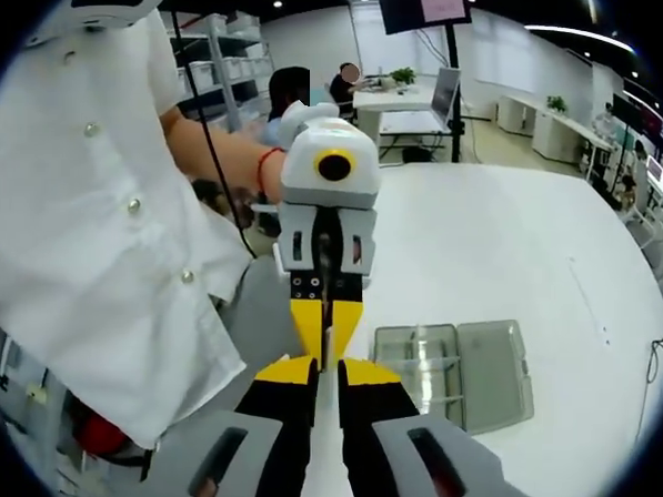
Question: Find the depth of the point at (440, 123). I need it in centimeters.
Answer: 73.7 centimeters

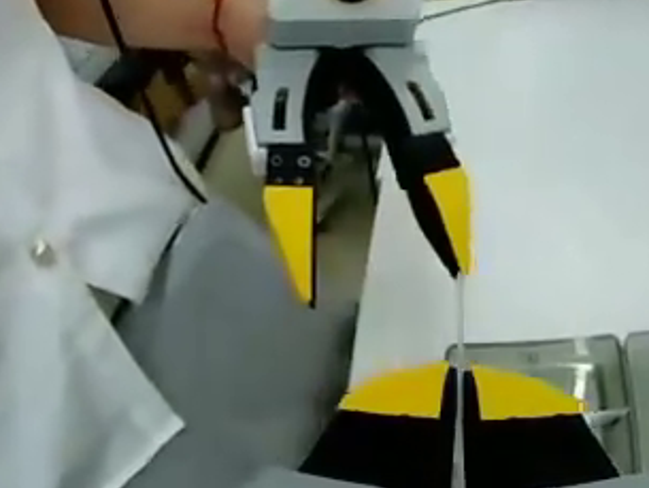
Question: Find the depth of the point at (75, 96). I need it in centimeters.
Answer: 23.4 centimeters

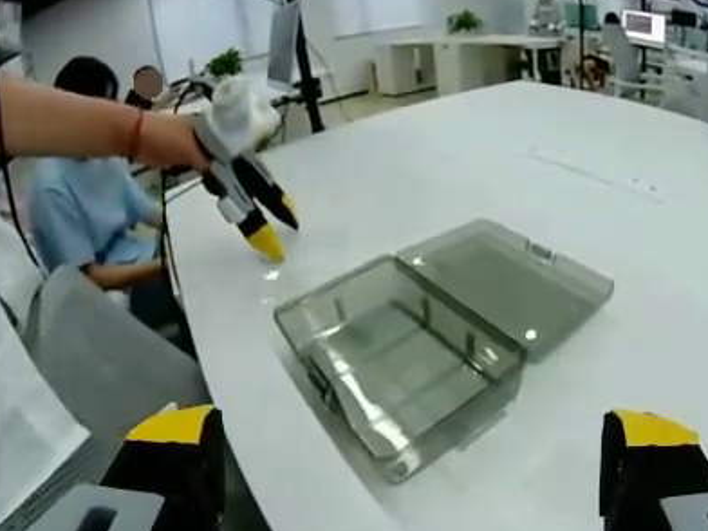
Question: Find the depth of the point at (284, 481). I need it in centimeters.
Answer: 22.6 centimeters

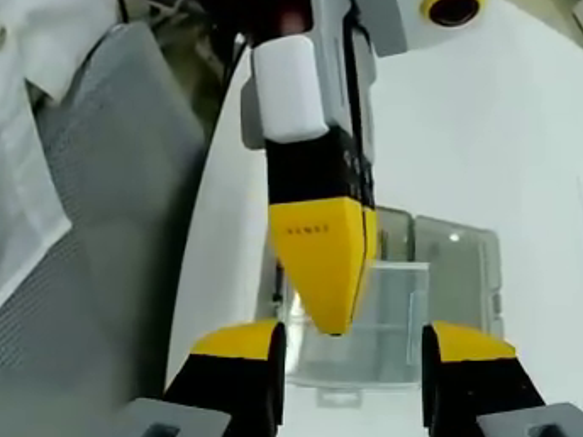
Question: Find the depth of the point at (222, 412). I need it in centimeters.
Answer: 7.2 centimeters

